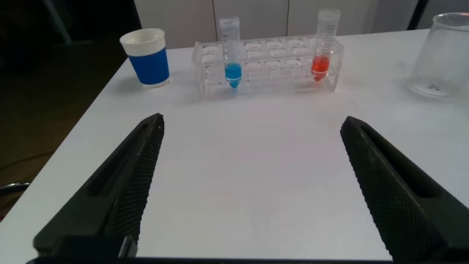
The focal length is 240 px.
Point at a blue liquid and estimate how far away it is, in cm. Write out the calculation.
Position in the image: (233, 74)
Opposite edges: (233, 62), (233, 87)
Size in pixels = 87 - 62 = 25 px
True size: about 4.2 cm
Depth = focal length * true size / size in pixels = 240 * 4.2 / 25 = 40.3 cm
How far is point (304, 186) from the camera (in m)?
0.27
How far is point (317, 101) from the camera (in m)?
0.39
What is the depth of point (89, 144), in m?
0.35
